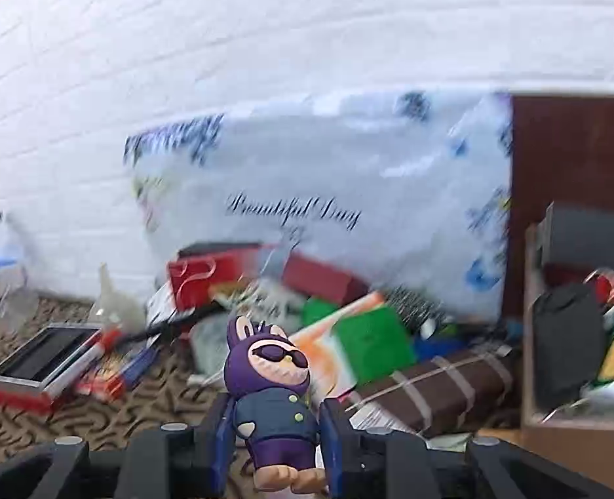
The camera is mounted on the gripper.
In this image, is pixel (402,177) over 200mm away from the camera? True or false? true
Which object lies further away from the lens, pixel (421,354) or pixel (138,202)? pixel (138,202)
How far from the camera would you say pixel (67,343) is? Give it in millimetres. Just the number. 526
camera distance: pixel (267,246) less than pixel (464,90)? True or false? false
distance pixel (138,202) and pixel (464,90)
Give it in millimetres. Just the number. 442
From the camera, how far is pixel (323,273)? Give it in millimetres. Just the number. 473
